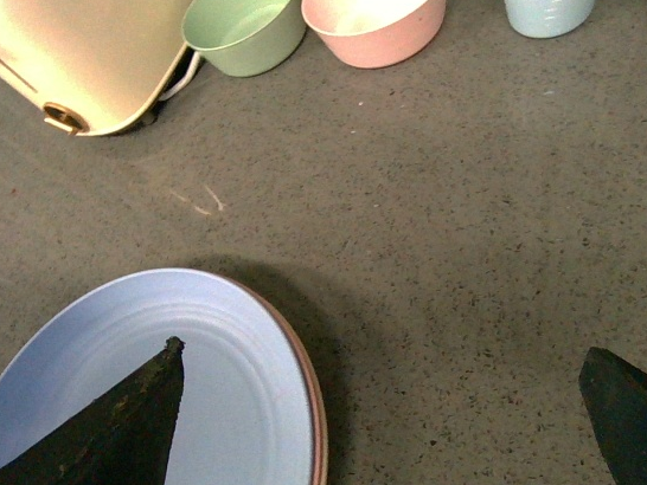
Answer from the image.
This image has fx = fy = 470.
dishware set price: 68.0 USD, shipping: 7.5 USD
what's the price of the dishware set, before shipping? 68.0 USD
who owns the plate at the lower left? Can't tell from the photo.
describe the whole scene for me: A grey speckled surface has a pale blue plate at the lower left, with a pinkish-brown rim showing beneath it. Along the top edge are green, pink and light blue bowls or cups, plus part of a glossy cream-coloured object at the upper left. Dark gripper fingers poke in at the bottom left and right.
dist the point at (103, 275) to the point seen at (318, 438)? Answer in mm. Roughly 250 mm
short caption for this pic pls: Pastel dishware on a speckled grey surface
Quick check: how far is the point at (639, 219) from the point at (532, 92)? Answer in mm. Roughly 116 mm
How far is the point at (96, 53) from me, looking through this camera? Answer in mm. Roughly 409 mm
